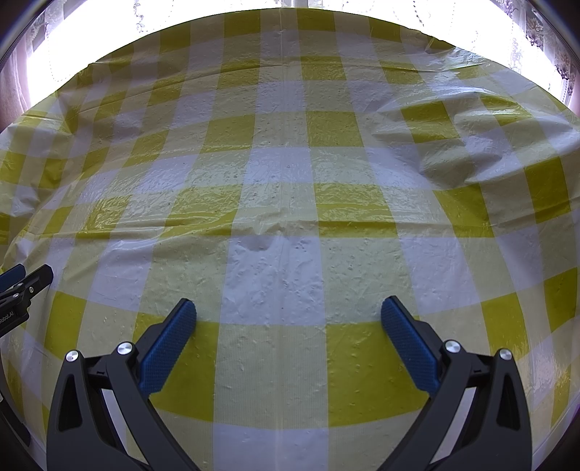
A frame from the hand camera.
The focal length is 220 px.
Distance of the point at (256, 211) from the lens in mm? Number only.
156
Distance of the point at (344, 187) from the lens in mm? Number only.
172
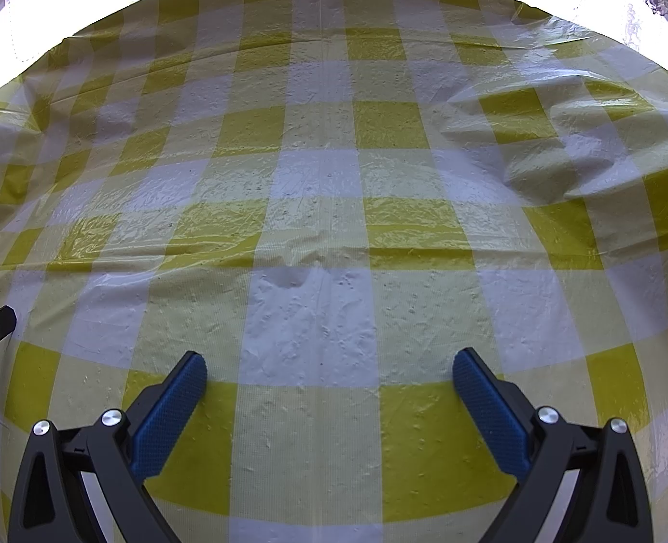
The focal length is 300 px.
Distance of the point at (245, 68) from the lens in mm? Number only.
239
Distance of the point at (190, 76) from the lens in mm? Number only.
241
